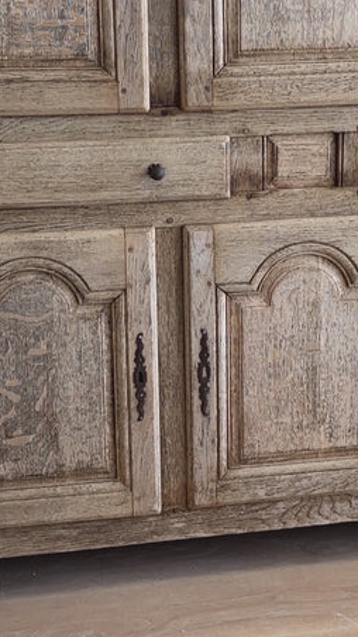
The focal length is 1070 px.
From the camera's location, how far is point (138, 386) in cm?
203

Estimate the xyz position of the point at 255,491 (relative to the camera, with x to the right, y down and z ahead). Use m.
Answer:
(0.15, 0.33, 2.12)

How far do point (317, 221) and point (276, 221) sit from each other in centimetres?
8

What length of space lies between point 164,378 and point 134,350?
0.28ft

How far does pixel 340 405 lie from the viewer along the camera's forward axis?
2106 millimetres

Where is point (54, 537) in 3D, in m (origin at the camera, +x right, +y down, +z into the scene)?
(-0.24, 0.42, 2.12)

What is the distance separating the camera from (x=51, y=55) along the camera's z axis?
6.06 ft

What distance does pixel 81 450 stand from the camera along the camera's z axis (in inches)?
81.2

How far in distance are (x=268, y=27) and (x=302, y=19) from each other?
0.06m

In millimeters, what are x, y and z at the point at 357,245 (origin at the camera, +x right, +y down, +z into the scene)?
(339, -138, 2021)

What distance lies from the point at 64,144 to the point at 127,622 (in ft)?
2.97

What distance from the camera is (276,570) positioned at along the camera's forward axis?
2232 mm

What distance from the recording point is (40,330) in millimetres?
1982

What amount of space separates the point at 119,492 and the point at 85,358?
273 mm

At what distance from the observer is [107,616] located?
210 centimetres

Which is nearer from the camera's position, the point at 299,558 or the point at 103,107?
the point at 103,107

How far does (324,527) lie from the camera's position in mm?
2385

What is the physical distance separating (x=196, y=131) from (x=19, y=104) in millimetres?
321

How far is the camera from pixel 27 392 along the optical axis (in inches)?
79.2

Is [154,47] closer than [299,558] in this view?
Yes
